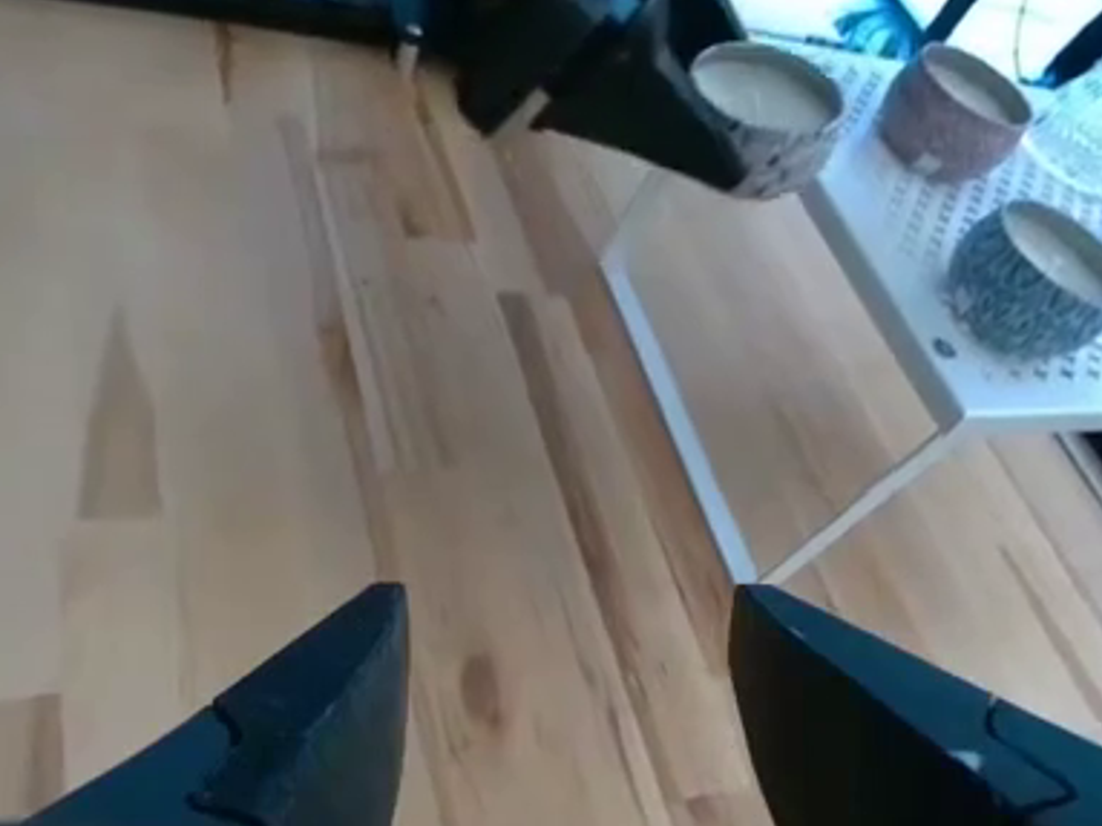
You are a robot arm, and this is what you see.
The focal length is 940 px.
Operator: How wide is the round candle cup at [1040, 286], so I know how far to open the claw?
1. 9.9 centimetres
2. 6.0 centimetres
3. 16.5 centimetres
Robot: 2.
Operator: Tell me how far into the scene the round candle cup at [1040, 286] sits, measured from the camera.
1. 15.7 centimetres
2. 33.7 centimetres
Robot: 2.
